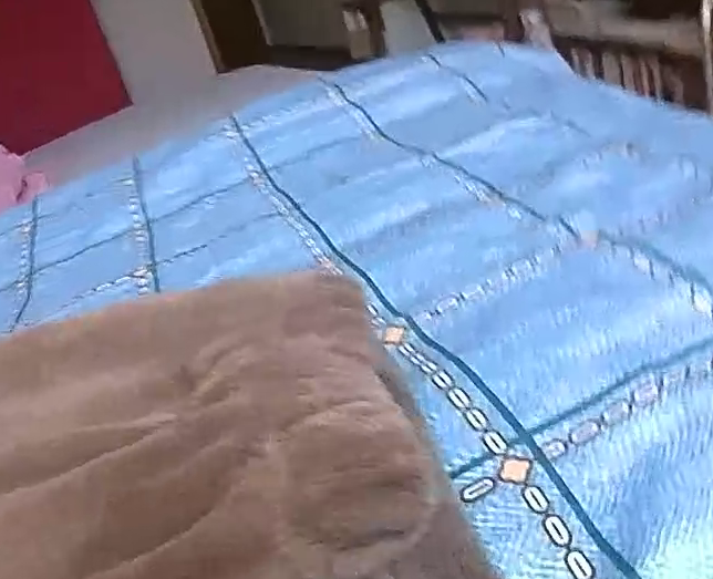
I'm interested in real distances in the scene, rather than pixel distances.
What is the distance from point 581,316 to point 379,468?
21.0 cm

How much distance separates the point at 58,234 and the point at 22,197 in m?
1.148

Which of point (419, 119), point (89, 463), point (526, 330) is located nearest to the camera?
point (89, 463)

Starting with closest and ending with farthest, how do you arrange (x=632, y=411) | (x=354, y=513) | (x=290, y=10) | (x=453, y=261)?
(x=354, y=513)
(x=632, y=411)
(x=453, y=261)
(x=290, y=10)

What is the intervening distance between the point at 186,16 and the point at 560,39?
229.1 cm

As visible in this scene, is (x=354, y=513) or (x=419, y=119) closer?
(x=354, y=513)

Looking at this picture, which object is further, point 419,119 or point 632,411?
point 419,119

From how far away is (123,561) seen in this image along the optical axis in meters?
0.143

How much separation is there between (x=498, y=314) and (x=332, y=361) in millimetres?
169

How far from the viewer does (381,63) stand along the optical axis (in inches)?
35.31

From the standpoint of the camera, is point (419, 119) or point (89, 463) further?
point (419, 119)

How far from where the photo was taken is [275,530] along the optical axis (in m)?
0.138

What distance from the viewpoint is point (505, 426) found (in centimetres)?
26.6

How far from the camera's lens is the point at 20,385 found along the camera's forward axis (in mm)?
245

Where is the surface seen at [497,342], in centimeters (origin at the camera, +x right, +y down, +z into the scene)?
(6.7, 2.3, 32.2)

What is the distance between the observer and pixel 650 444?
0.240 meters

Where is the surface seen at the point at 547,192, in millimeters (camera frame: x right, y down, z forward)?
(142, -76, 496)

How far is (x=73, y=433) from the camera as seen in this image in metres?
0.203

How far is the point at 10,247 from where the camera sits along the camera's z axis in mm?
713

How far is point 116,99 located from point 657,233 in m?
3.553

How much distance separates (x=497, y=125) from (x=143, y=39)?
360.8 centimetres

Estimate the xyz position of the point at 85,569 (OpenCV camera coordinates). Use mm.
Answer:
(-64, 66, 144)

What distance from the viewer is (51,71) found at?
129.08 inches
